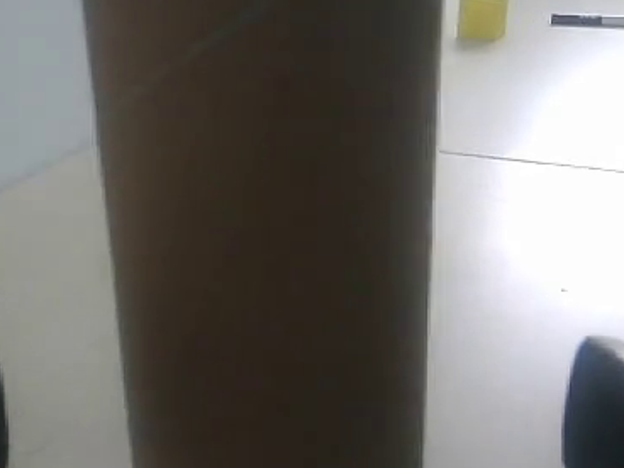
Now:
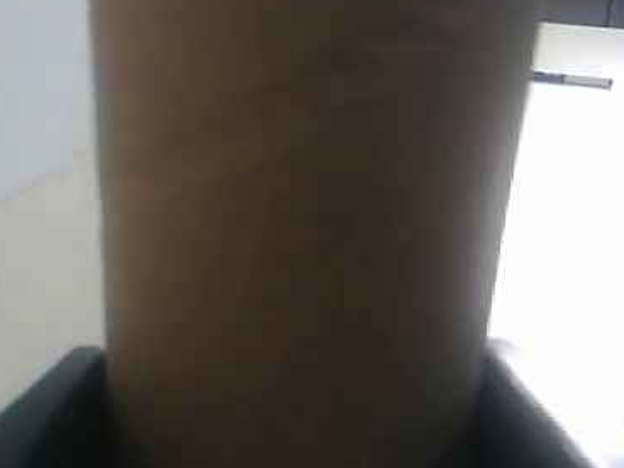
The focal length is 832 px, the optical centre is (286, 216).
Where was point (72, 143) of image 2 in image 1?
hidden
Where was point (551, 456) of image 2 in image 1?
on the gripper
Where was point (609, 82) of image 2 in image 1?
out of view
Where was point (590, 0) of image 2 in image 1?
out of view
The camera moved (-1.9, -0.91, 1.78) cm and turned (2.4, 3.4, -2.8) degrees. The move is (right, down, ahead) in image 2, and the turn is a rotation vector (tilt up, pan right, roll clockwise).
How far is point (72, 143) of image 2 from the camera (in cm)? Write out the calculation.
Match in image 1: hidden, so can't triangulate
Estimated depth ≈ 79.4 cm
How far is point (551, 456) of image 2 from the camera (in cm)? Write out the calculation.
Match in image 1: it moves with the camera, so can't triangulate
Estimated depth ≈ 8.5 cm
